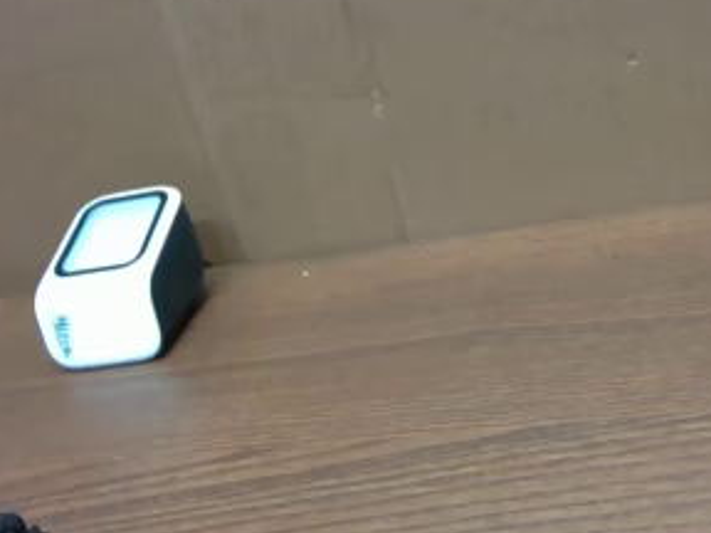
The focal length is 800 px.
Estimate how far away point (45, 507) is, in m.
0.435
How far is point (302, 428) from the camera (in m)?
0.451
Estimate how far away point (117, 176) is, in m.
0.677
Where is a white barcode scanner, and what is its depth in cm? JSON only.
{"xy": [119, 292], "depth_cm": 54.3}
